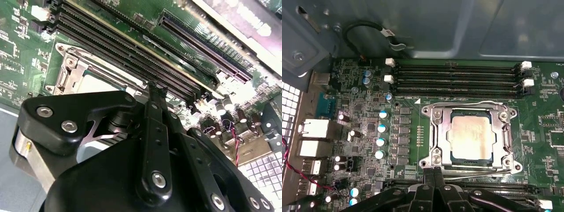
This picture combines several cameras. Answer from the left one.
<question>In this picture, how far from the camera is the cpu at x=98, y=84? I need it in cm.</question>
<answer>Its depth is about 16.5 centimetres.</answer>
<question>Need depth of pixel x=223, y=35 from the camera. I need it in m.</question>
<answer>It's about 0.062 metres away.</answer>
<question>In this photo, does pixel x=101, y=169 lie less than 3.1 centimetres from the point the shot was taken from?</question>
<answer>no</answer>
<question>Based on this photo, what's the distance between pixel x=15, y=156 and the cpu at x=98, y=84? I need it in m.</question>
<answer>That's roughly 0.097 metres.</answer>
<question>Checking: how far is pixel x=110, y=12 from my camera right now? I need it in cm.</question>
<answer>That's 11.8 centimetres.</answer>
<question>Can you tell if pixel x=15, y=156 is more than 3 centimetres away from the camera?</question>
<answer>yes</answer>
